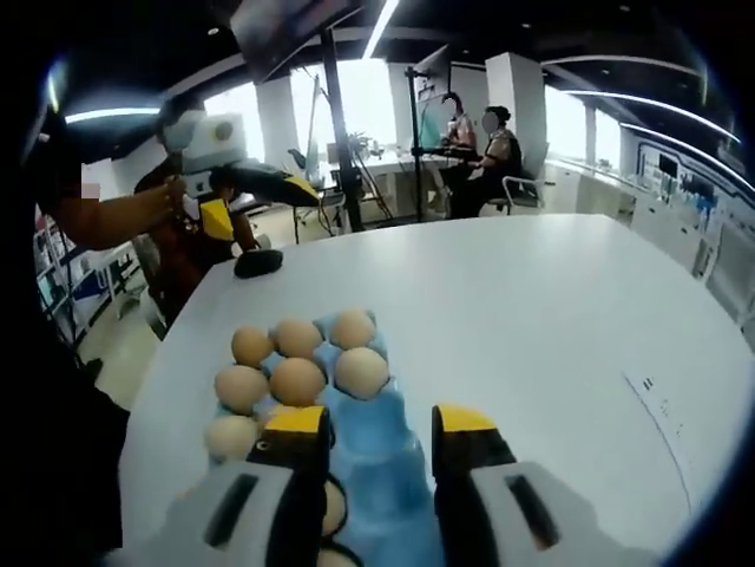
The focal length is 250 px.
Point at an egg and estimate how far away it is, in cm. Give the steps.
Position in the image: (360, 366)
Opposite edges: (343, 391), (377, 353)
Apparent size = sqrt((377 - 343)**2 + (391 - 353)**2) = 51 px
Physical size ~ 3.6 cm
Distance from the camera = focal length * physical size / apparent size = 250 * 3.6 / 51 = 17.6 cm
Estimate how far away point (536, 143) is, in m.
1.485
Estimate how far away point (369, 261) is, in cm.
39.7
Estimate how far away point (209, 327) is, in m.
0.292
